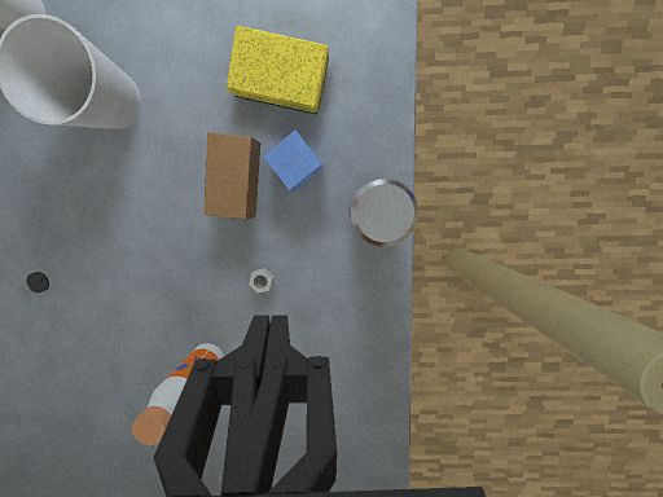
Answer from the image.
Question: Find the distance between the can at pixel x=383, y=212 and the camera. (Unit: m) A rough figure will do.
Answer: 0.25 meters

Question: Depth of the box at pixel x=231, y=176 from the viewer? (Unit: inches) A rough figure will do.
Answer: 13 inches

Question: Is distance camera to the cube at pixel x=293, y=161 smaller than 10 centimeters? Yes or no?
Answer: No

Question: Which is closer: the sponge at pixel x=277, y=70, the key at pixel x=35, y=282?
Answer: The sponge

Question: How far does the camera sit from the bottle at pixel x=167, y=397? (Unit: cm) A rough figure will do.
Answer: 31 centimeters

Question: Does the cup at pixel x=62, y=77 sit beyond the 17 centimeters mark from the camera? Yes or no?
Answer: Yes

